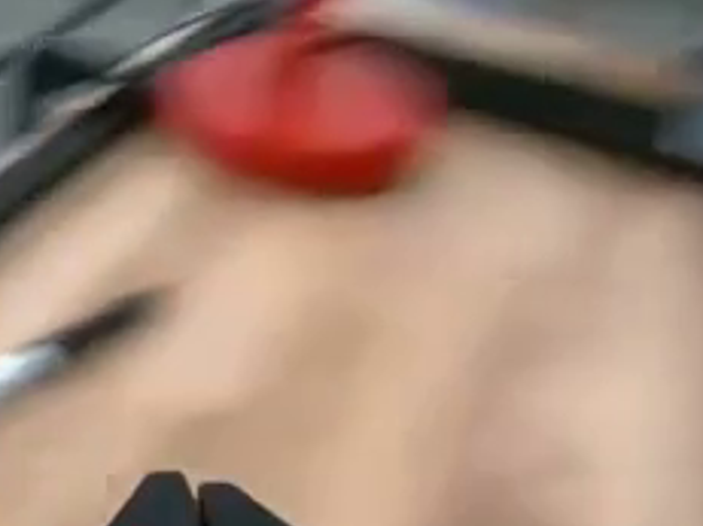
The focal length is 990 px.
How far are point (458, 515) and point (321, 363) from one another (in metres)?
0.09

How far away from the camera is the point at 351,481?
0.36 meters

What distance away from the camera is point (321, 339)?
0.43m

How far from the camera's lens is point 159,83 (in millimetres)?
563

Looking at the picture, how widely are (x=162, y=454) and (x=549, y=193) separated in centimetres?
30.8

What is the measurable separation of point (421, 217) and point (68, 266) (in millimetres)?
191

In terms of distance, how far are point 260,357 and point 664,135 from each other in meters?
0.33

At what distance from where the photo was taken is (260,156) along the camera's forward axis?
51.8cm

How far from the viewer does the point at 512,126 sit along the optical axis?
64.2cm

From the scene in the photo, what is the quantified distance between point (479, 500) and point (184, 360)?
0.409 feet

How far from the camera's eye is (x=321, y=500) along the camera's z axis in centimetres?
35.2

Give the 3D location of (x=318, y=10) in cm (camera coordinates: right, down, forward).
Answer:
(-2.1, -13.6, 55.7)

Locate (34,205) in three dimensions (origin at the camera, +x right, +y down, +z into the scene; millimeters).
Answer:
(-154, -29, 466)

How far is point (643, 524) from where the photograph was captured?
15.04 inches

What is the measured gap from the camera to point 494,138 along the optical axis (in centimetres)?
62.7

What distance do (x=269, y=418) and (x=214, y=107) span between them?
0.707 feet

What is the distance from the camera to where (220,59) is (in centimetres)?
58.7

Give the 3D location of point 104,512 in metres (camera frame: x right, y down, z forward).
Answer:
(-0.083, 0.085, 0.322)
